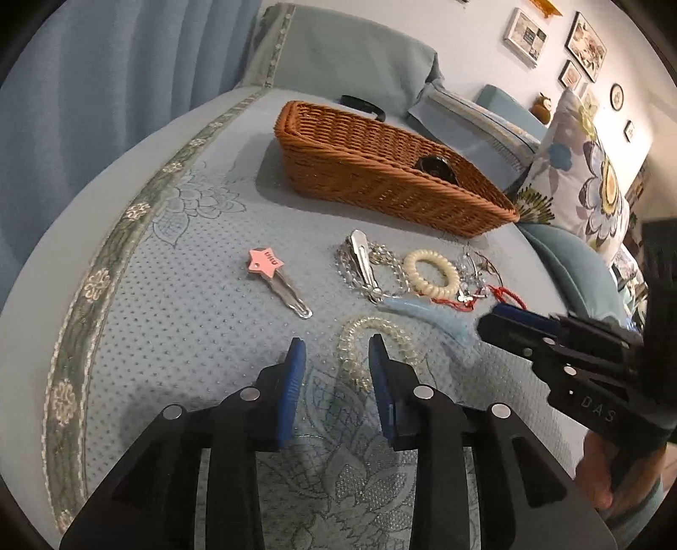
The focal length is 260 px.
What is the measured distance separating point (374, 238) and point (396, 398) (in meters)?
0.171

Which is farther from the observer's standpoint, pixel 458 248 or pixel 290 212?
pixel 458 248

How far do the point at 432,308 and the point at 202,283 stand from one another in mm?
167

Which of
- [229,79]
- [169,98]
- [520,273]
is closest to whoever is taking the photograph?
[520,273]

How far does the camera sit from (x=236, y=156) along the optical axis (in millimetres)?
273

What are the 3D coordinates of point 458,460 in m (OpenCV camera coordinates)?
(0.031, 0.046, 0.049)

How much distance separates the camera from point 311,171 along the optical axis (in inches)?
8.20

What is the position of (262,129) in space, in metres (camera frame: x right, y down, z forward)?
(-0.122, -0.245, 0.360)

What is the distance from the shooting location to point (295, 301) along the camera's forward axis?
0.526 feet

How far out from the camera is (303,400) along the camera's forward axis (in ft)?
0.401

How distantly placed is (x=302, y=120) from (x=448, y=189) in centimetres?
21.8

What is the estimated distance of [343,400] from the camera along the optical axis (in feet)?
0.420

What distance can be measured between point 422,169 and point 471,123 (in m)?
0.625

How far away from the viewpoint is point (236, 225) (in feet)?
0.633

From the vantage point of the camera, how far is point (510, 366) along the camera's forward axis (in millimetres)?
176

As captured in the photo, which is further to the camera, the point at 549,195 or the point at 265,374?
the point at 549,195

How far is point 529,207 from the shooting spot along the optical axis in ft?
1.455

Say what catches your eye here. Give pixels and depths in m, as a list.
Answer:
- star hair clip [271,271]: 0.159 m
